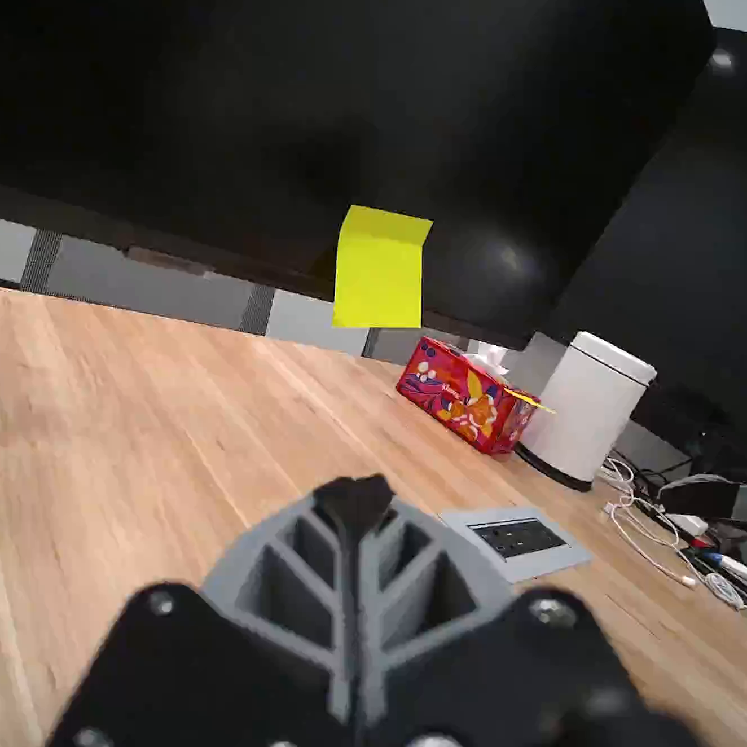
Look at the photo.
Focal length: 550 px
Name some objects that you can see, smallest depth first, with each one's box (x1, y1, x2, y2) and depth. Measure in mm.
yellow sticky note: [333, 206, 432, 328]; 349 mm
white trash can: [515, 332, 656, 491]; 978 mm
red tissue box: [397, 337, 538, 454]; 1021 mm
white cable: [598, 455, 697, 588]; 1256 mm

